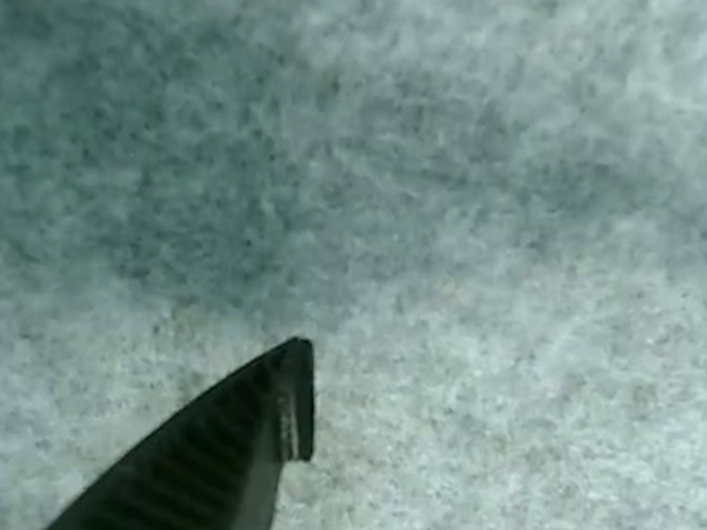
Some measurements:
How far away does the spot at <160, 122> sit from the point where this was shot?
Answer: 4.6 inches
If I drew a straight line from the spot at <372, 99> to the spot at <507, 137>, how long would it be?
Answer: 0.9 inches
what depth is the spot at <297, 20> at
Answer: 4.3 inches
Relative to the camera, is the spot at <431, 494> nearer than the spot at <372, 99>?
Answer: no
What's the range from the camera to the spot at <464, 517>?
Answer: 5.6 inches
